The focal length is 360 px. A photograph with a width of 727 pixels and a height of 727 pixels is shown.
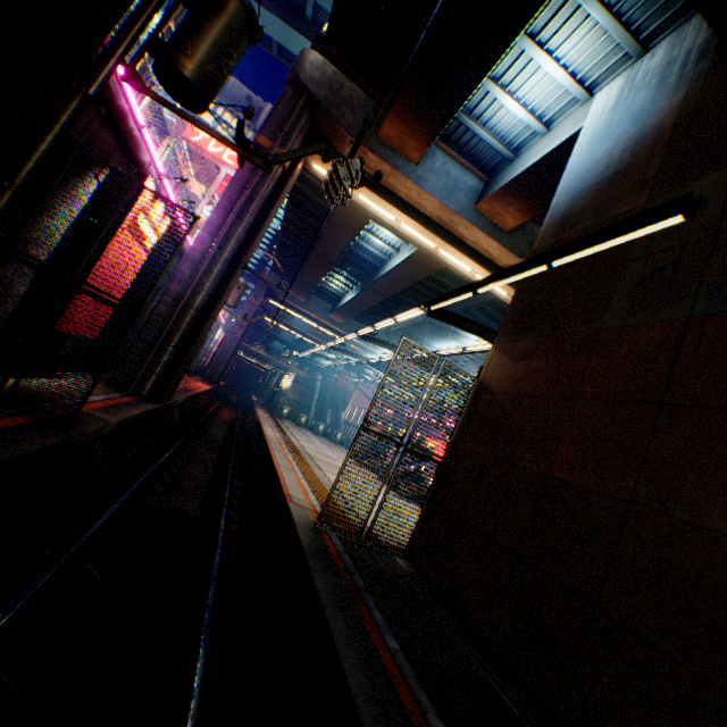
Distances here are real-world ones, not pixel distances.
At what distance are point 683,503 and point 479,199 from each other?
15.4 meters

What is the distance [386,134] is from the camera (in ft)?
50.4

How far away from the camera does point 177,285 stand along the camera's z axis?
13633 millimetres

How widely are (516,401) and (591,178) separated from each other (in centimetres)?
651

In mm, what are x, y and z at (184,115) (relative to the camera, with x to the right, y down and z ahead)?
(-2588, -3590, 5258)

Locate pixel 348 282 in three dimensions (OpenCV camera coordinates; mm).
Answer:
(-1550, -8211, 36750)

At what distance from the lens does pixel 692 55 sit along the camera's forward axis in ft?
27.7

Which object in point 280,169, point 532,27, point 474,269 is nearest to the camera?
point 532,27

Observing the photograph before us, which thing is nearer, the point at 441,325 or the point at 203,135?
the point at 441,325

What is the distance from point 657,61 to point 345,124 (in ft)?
34.1

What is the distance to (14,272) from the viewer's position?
7.38 metres

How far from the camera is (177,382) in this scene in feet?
48.3

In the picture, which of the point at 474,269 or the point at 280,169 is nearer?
the point at 280,169

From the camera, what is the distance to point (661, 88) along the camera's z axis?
8867 mm

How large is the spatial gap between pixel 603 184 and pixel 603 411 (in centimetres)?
635

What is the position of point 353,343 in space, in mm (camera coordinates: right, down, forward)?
(-1326, -2729, 49906)

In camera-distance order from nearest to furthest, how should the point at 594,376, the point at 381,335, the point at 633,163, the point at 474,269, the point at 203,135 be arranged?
the point at 594,376
the point at 633,163
the point at 474,269
the point at 381,335
the point at 203,135

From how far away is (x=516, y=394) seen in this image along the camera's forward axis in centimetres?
824

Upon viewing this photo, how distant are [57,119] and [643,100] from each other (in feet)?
41.1

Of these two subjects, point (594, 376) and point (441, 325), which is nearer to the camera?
point (594, 376)

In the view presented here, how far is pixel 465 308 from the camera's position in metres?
31.0

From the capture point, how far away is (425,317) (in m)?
38.1

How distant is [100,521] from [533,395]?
838cm
